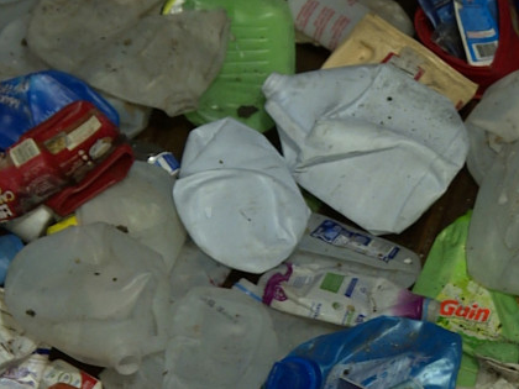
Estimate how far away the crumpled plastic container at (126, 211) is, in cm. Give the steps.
Opposite edges: (78, 209), (177, 257)
Actual size ≈ 20.2 cm
Size in the image = √((177 - 78)² + (257 - 209)²) = 110 px
Focal length ≈ 1140 px
Distance from the camera = focal length · actual size / size in the image = 1140 · 20.2 / 110 = 209.3 cm
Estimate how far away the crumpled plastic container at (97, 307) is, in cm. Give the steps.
Opposite edges: (4, 298), (170, 298)
Actual size ≈ 28.2 cm
Size in the image = 170 - 4 = 166 px
Distance from the camera = focal length · actual size / size in the image = 1140 · 28.2 / 166 = 193.7 cm
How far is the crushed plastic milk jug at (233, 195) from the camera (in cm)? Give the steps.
Opposite edges: (201, 126), (273, 267)
Actual size ≈ 28.9 cm
Size in the image = √((273 - 201)² + (267 - 126)²) = 158 px
Distance from the camera = focal length · actual size / size in the image = 1140 · 28.9 / 158 = 208.5 cm
